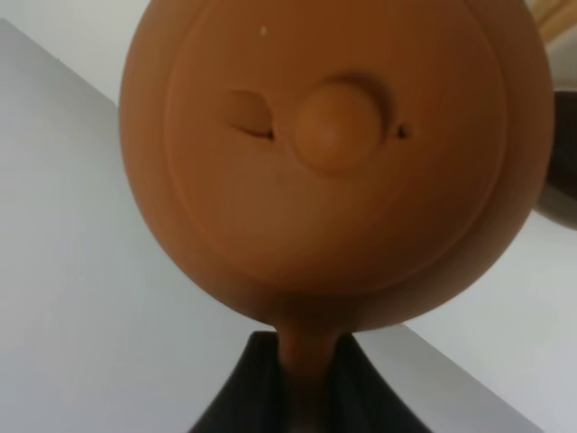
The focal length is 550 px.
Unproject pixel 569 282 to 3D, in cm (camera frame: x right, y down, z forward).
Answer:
(13.4, 3.3, 26.2)

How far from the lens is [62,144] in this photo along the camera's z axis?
526mm

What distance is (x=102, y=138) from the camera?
535 mm

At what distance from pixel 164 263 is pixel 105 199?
0.275 feet

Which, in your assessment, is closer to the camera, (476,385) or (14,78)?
(476,385)

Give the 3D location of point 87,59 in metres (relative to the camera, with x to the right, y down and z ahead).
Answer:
(-0.182, -0.141, 0.507)

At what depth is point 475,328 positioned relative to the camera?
35.7 centimetres

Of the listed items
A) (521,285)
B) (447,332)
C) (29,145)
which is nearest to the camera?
(521,285)

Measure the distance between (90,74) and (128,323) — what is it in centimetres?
24.2

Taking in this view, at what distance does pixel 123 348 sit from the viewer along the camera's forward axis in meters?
0.467

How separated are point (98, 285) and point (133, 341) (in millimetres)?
58

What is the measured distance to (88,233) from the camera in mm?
497

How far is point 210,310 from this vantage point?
0.484 metres

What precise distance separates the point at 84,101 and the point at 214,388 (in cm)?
30.4

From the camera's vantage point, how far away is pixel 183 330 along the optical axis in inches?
18.73

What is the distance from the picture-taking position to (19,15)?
54.8 cm

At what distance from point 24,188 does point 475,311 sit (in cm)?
40.0

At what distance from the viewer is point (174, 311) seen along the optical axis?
48.1 cm

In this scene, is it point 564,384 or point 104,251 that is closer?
point 564,384

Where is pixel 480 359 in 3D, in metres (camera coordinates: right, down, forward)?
(0.133, 0.101, 0.381)

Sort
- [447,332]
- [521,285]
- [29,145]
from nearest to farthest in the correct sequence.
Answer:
1. [521,285]
2. [447,332]
3. [29,145]

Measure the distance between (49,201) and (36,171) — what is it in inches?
1.30
